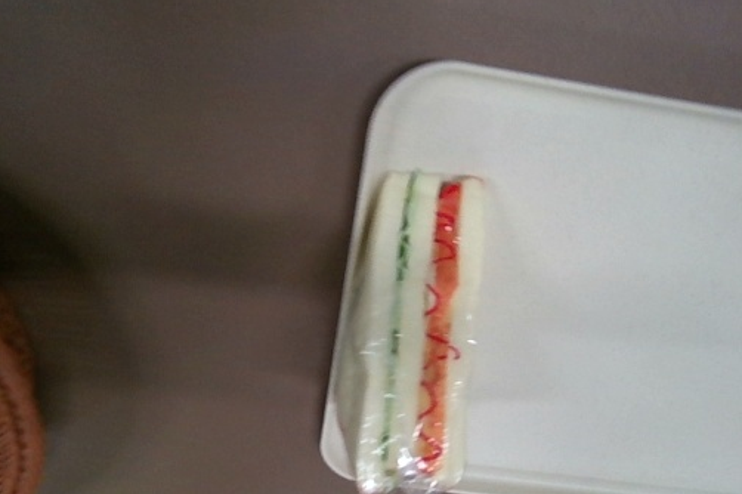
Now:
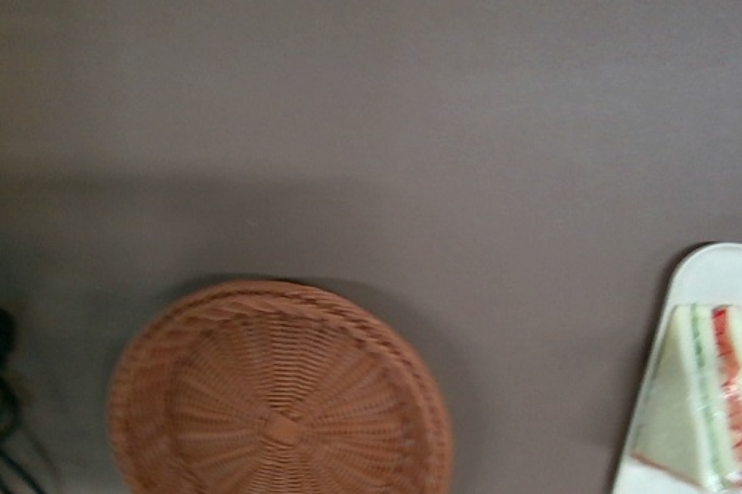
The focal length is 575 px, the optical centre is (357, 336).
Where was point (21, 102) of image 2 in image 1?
out of view
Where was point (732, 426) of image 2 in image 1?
[423, 384]
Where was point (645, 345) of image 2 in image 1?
[343, 235]
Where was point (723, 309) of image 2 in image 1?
[457, 184]
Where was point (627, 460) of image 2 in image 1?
[332, 402]
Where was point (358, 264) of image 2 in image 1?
out of view
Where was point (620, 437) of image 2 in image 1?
[325, 365]
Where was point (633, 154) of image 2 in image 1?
out of view
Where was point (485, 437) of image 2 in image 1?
[132, 360]
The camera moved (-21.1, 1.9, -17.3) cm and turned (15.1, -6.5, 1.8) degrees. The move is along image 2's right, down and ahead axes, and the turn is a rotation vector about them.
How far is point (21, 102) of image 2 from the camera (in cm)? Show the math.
Same point in image 1: out of view, so can't triangulate
Depth ≈ 45.3 cm
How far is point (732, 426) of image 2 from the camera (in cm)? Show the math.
Same point in image 1: (423, 384)
Lens distortion: small
With the camera's turn undone = (423, 384) rotated by (-15.1, 6.5, -1.8) degrees = (501, 543)
Disparity in x = 501 − 732 = -231 px
Pixels from centre = 501 − 357 = 144 px
Depth = (focal length × move right − pixels from centre × move ahead) ÷ disparity = (575 × (-21.1) − 144 × (-17.3)) ÷ (-231) = (-12132.5 − (-2491.2)) ÷ (-231) = -9641.3 ÷ (-231) = 41.7 cm
